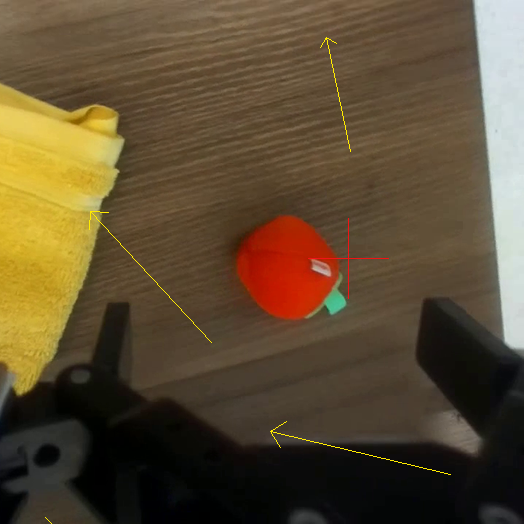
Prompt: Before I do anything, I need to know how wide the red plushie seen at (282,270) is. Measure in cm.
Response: About 4.9 cm

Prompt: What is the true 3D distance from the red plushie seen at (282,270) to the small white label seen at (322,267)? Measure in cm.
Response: About 2.0 cm

